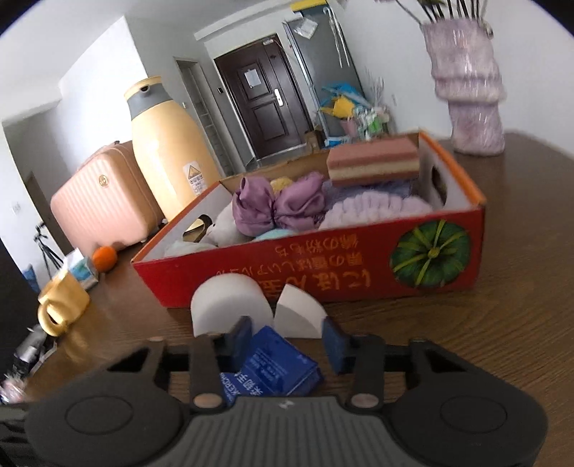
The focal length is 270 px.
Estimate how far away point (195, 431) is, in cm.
4.4
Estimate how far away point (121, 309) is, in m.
0.33
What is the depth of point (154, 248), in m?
0.28
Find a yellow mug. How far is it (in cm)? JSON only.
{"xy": [61, 305], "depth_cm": 34.5}
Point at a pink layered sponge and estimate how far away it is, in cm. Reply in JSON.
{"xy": [373, 162], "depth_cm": 25.2}
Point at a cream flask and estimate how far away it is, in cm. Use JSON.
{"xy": [165, 151], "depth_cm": 40.0}
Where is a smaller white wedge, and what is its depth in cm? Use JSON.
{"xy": [300, 316], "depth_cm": 17.9}
